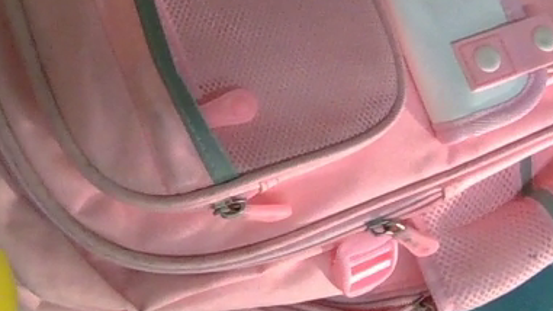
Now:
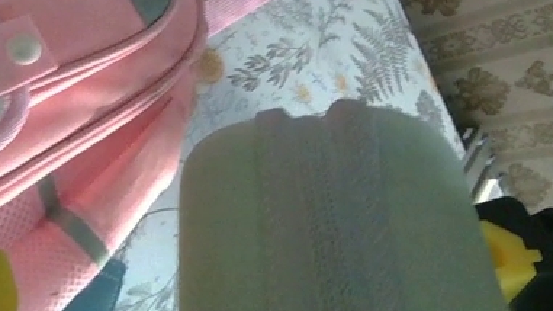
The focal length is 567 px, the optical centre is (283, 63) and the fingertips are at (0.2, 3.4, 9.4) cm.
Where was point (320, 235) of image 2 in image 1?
out of view
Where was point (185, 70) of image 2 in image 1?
out of view
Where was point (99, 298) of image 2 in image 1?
[551, 286]
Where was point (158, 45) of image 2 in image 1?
out of view
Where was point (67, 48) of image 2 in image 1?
out of view
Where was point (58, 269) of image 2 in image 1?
[537, 236]
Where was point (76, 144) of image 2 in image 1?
out of view
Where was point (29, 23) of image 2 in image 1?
[548, 20]
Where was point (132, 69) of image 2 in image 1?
out of view
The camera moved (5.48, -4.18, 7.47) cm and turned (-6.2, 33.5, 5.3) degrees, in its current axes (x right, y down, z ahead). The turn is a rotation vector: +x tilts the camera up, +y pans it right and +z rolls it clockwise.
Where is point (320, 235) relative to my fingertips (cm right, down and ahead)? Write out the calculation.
Match in image 1: out of view, so can't triangulate
Depth ~ 9.8 cm
Right of the camera = (x - centre x) * depth / focal length = (320 - 283) * 9.8 / 567 = 0.6 cm
Down from the camera = (y - centre y) * depth / focal length = (235 - 63) * 9.8 / 567 = 3.0 cm
From the fingertips = (right, down, depth) - fingertips = (0.6, 3.0, 9.8) - (0.2, 3.4, 9.4) = (0.4, -0.4, 0.4) cm
Would the fingertips close on that exact spot? maybe
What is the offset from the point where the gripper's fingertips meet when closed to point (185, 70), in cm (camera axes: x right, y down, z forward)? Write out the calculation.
Match in image 1: out of view, so can't triangulate
Depth ~ 30.8 cm
Right of the camera = (x - centre x) * depth / focal length = (185 - 283) * 30.8 / 567 = -5.3 cm
Down from the camera = (y - centre y) * depth / focal length = (70 - 63) * 30.8 / 567 = 0.4 cm
From the fingertips = (right, down, depth) - fingertips = (-5.3, 0.4, 30.8) - (0.2, 3.4, 9.4) = (-5.5, -3.0, 21.4) cm
Would the fingertips close on that exact spot? no
